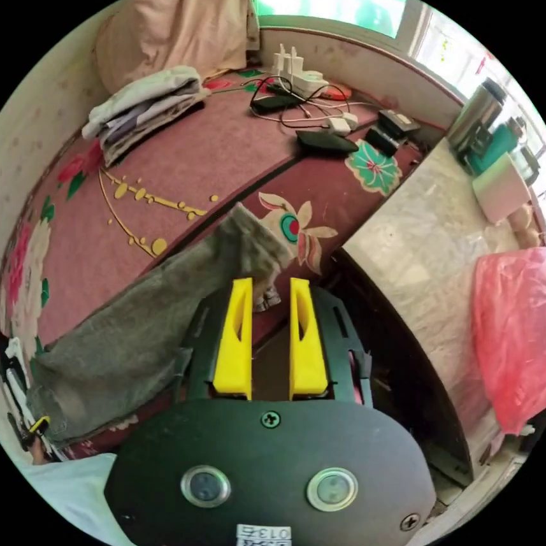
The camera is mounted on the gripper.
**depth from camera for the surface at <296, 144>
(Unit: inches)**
15.2 inches or so.

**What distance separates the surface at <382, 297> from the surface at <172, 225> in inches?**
The distance is about 15.6 inches.

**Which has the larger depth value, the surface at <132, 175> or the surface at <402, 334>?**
The surface at <132, 175>, it's more distant.

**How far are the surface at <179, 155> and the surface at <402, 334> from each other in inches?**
24.1 inches

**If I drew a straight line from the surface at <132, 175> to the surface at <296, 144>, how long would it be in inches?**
roughly 18.2 inches

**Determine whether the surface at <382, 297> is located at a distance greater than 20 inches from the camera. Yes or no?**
no

